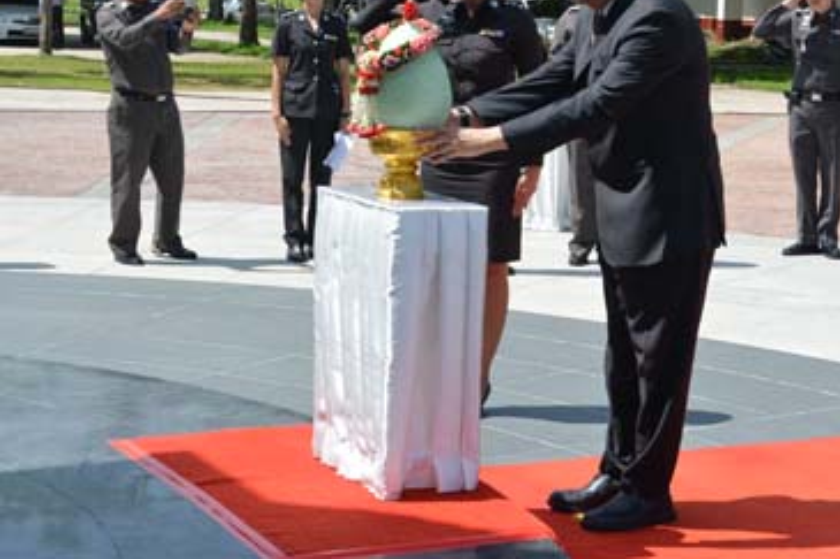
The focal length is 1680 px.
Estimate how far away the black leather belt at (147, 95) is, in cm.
1039.1
